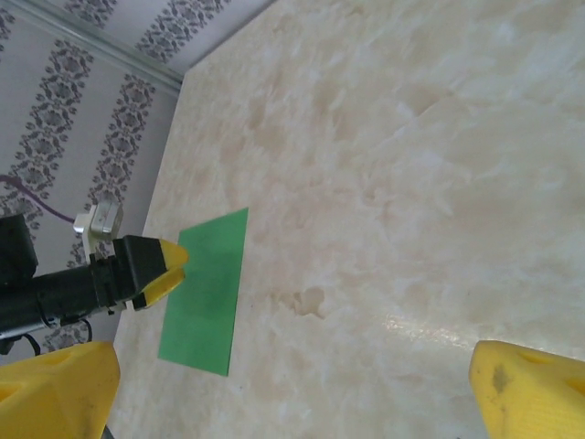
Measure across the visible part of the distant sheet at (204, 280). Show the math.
Actual size ≈ 19.7 cm
Endpoints: (192, 367), (214, 219)
Size in pixels = √((214 − 192)² + (367 − 219)²) = 150 px
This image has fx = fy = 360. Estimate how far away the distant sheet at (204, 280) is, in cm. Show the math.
Distance from the camera = focal length × actual size / size in pixels = 360 × 19.7 / 150 = 47.3 cm
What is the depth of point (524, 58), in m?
0.236
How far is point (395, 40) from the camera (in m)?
0.329
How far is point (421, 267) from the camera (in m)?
0.253
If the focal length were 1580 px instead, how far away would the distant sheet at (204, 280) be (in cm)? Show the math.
Distance from the camera = focal length × actual size / size in pixels = 1580 × 19.7 / 150 = 207.5 cm
